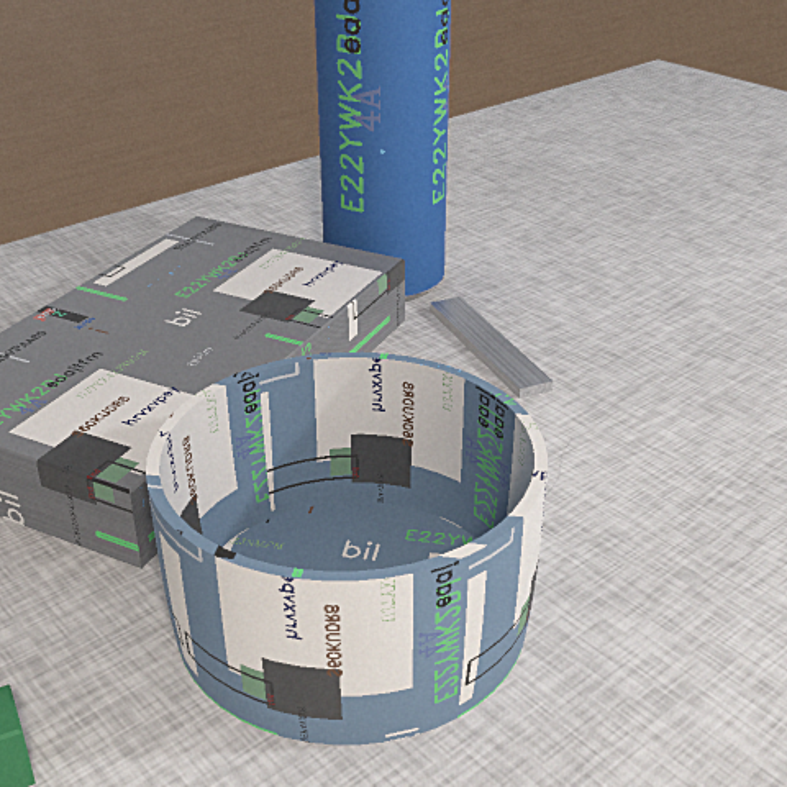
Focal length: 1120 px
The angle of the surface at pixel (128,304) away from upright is 90°.
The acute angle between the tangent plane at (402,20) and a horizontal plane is 90°.
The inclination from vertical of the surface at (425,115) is 0°.
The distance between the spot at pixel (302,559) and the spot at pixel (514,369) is 13 cm.
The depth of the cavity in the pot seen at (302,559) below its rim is 5 cm.
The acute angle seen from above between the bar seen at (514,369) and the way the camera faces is 24°.
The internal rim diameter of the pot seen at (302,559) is 10 cm.
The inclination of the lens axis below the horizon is 31°.
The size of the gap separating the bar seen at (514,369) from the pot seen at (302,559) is 8 cm.
